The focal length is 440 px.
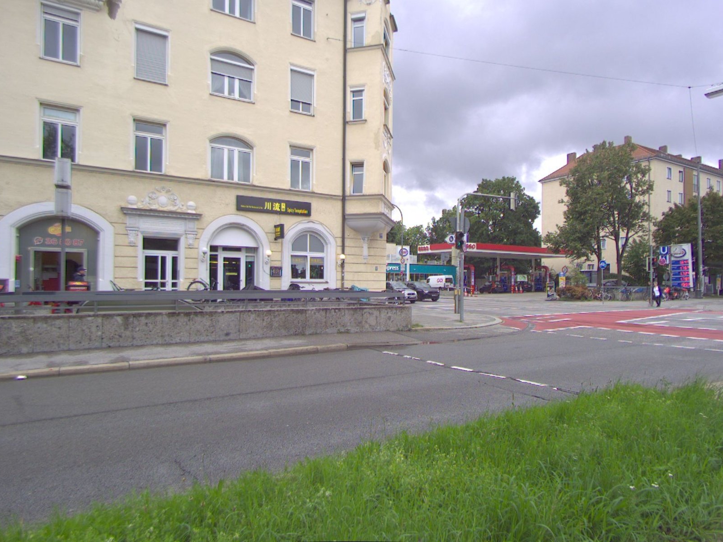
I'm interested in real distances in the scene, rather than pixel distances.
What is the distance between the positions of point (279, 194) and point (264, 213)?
1145 mm

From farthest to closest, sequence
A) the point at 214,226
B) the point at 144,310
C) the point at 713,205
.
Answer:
the point at 713,205
the point at 214,226
the point at 144,310

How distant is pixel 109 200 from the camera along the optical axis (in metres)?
16.6

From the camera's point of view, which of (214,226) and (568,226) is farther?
(568,226)

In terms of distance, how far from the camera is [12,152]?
15.0m

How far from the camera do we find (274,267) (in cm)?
1990

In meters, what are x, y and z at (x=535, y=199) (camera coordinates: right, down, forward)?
(29.85, -11.84, 77.10)

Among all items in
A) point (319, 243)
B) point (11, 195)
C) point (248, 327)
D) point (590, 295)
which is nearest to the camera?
point (248, 327)

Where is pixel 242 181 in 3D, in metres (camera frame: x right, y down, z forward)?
(-5.13, -3.71, 19.08)

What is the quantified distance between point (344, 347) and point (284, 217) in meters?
11.3

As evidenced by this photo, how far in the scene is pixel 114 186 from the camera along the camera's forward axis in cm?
1668

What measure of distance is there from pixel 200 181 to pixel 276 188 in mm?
3310

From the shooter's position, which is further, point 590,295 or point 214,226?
point 590,295

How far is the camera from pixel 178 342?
9769mm

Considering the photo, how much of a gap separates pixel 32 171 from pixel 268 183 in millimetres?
8584

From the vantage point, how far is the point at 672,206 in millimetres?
48020

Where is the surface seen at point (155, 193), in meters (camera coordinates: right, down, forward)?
(-8.14, -2.92, 17.39)

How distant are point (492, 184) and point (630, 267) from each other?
27.9 metres

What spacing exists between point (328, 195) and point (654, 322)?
1420 centimetres

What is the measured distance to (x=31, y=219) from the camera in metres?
15.6

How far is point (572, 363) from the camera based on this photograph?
26.3ft

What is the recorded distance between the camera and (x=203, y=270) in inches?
723

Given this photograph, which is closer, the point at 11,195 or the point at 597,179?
the point at 11,195
